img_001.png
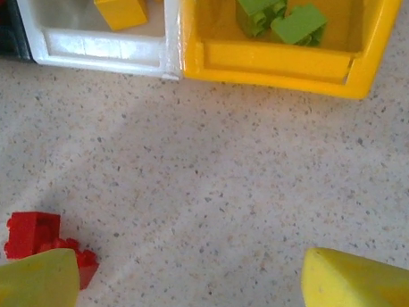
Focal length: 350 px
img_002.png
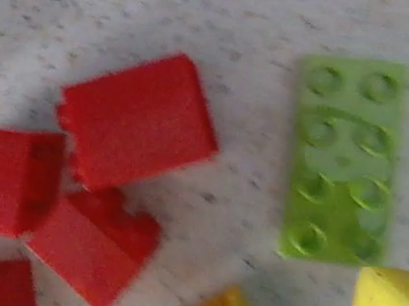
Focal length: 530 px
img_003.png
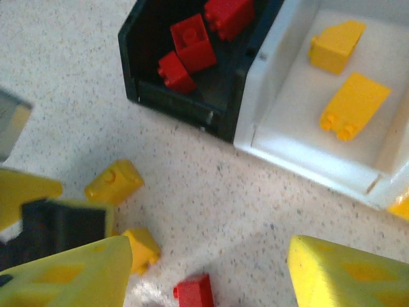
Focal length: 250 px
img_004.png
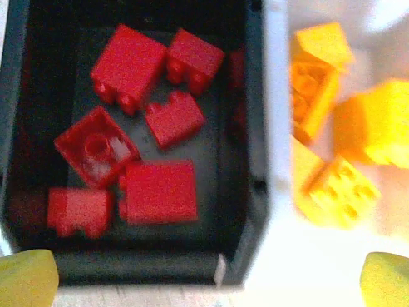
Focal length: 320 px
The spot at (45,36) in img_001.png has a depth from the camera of 24.7 centimeters.
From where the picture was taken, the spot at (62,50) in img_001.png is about 25.1 centimeters away.
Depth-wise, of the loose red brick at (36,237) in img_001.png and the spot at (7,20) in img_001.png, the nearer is the loose red brick at (36,237) in img_001.png.
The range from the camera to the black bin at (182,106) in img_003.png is 22.5 centimeters.
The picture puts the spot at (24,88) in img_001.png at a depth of 29.3 centimeters.
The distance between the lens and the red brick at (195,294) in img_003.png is 19.4 centimeters.
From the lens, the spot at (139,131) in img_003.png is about 27.7 centimeters away.
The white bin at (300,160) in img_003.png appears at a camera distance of 19.0 centimeters.
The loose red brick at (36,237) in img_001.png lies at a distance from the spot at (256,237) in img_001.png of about 14.8 centimeters.
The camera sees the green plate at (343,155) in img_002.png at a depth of 16.5 centimeters.
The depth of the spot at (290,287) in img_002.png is 18.0 centimeters.
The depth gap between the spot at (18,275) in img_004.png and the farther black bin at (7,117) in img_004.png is 6.0 centimeters.
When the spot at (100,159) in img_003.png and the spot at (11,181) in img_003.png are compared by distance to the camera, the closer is the spot at (11,181) in img_003.png.
